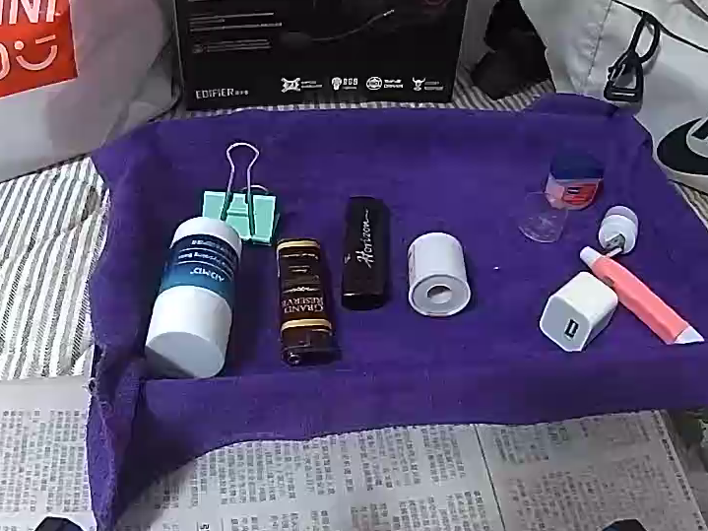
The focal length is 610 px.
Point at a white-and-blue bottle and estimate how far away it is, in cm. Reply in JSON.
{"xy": [192, 297], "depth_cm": 25.6}
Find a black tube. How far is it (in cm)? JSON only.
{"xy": [361, 253], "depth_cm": 30.9}
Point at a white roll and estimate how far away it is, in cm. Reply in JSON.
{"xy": [437, 275], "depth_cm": 28.0}
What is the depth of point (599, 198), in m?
0.371
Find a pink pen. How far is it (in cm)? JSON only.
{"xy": [643, 297], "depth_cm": 30.0}
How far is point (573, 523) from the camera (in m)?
0.236
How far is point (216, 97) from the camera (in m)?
0.422
